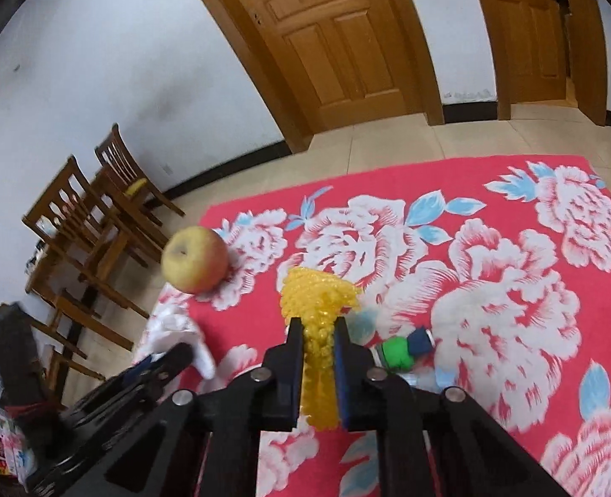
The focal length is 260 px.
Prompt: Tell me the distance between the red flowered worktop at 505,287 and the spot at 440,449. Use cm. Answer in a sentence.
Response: I'd say 14 cm.

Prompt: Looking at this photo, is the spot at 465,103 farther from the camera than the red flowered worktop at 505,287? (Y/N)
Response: Y

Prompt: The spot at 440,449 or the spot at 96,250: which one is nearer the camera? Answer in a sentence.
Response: That's the spot at 440,449.

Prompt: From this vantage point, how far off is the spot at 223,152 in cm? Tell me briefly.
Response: Approximately 174 cm.

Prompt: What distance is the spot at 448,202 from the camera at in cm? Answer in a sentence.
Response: I'd say 20 cm.

